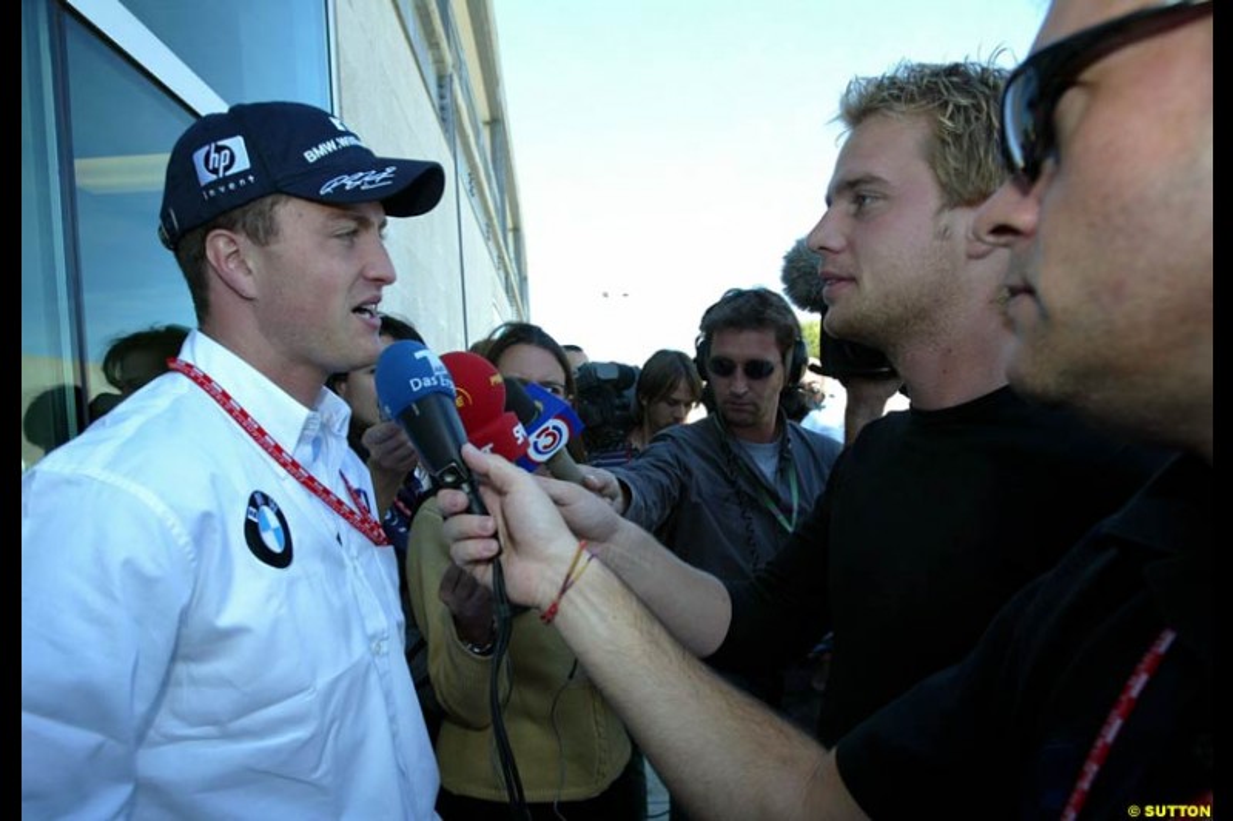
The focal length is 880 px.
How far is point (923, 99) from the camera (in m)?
0.88
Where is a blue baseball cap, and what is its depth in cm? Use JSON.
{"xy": [282, 168], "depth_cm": 86.2}
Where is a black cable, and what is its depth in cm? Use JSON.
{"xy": [495, 695], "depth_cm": 73.0}
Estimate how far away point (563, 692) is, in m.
1.14
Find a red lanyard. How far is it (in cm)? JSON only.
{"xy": [287, 458], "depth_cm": 80.9}
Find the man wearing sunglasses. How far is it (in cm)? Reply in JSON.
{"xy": [732, 461], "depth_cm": 151.8}
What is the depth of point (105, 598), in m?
0.63
